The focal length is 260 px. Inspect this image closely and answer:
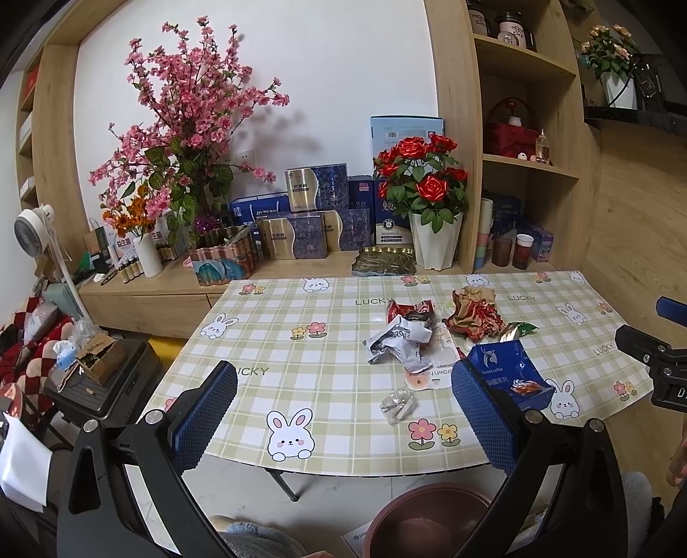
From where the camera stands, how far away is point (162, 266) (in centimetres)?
104.1

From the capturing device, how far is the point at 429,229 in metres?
0.73

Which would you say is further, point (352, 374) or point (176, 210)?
point (176, 210)

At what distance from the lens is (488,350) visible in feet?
1.32

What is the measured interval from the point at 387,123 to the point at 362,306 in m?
0.67

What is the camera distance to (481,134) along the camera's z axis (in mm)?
558

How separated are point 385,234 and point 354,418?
2.531 feet

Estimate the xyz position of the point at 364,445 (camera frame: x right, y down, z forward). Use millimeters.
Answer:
(32, 230, 328)

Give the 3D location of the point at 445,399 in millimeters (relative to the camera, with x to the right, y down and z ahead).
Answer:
(170, 187, 381)

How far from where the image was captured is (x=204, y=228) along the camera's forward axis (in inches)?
39.00

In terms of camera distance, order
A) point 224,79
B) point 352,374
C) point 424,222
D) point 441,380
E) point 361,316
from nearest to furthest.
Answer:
1. point 441,380
2. point 352,374
3. point 361,316
4. point 424,222
5. point 224,79

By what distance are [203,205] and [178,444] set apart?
3.698 ft

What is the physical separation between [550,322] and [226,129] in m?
0.96

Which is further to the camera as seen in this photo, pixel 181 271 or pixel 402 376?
pixel 181 271

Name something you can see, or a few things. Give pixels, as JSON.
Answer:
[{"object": "small clear wrapper", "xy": [396, 406]}]

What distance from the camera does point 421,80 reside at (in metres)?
0.77

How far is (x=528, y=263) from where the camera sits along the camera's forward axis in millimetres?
819

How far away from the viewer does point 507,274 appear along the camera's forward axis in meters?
0.71
